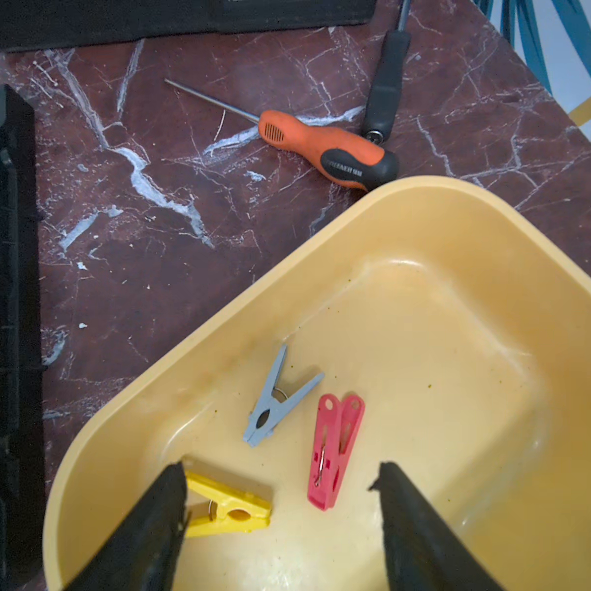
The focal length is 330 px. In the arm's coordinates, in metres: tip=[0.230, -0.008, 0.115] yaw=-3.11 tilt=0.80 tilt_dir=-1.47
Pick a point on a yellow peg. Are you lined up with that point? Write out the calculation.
Yellow peg: pixel (229, 504)
Where the gripper would land if it went straight down: (292, 448)
Error right in the image ≈ -0.033 m
Error up in the image ≈ -0.025 m
Image right, in the arm's axes = (cos(yaw), sin(yaw)) = (cos(-3.11), sin(-3.11)) = (-1.000, -0.032)
Image up, in the arm's axes = (-sin(yaw), cos(yaw)) = (0.032, -1.000)
Move = error right * image right + error up * image up = -0.033 * (-1.000, -0.032) + (-0.025) * (0.032, -1.000) = (0.032, 0.026) m
New position = tip + move = (0.230, -0.008) + (0.032, 0.026) = (0.262, 0.018) m
Length of the move = sqrt(0.032^2 + 0.026^2) = 0.041 m
Lined up (within 0.02 m)? 0.041 >= 0.02, so no
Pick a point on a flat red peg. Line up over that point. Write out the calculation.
Flat red peg: pixel (332, 451)
Where the gripper would land if it went straight down: (292, 448)
Error right in the image ≈ 0.022 m
Error up in the image ≈ -0.001 m
Image right, in the arm's axes = (cos(yaw), sin(yaw)) = (cos(-3.11), sin(-3.11)) = (-1.000, -0.032)
Image up, in the arm's axes = (-sin(yaw), cos(yaw)) = (0.032, -1.000)
Move = error right * image right + error up * image up = 0.022 * (-1.000, -0.032) + (-0.001) * (0.032, -1.000) = (-0.022, 0.000) m
New position = tip + move = (0.230, -0.008) + (-0.022, 0.000) = (0.208, -0.008) m
Length of the move = sqrt((-0.022)^2 + 0.000^2) = 0.022 m
Lined up before moving (within 0.02 m)? 0.022 >= 0.02, so no
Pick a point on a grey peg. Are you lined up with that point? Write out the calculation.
Grey peg: pixel (278, 395)
Where the gripper would land if it went straight down: (292, 448)
Error right in the image ≈ -0.008 m
Error up in the image ≈ 0.027 m
Image right, in the arm's axes = (cos(yaw), sin(yaw)) = (cos(-3.11), sin(-3.11)) = (-1.000, -0.032)
Image up, in the arm's axes = (-sin(yaw), cos(yaw)) = (0.032, -1.000)
Move = error right * image right + error up * image up = -0.008 * (-1.000, -0.032) + 0.027 * (0.032, -1.000) = (0.009, -0.027) m
New position = tip + move = (0.230, -0.008) + (0.009, -0.027) = (0.239, -0.035) m
Length of the move = sqrt(0.009^2 + (-0.027)^2) = 0.028 m
Lined up (within 0.02 m)? 0.028 >= 0.02, so no
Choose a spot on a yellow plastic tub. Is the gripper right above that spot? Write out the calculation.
Yellow plastic tub: pixel (453, 214)
Where the gripper would land if it went straight down: (292, 448)
Error right in the image ≈ 0.085 m
Error up in the image ≈ 0.108 m
Image right, in the arm's axes = (cos(yaw), sin(yaw)) = (cos(-3.11), sin(-3.11)) = (-1.000, -0.032)
Image up, in the arm's axes = (-sin(yaw), cos(yaw)) = (0.032, -1.000)
Move = error right * image right + error up * image up = 0.085 * (-1.000, -0.032) + 0.108 * (0.032, -1.000) = (-0.082, -0.111) m
New position = tip + move = (0.230, -0.008) + (-0.082, -0.111) = (0.148, -0.119) m
Length of the move = sqrt((-0.082)^2 + (-0.111)^2) = 0.138 m
Lined up (within 0.02 m)? 0.138 >= 0.02, so no
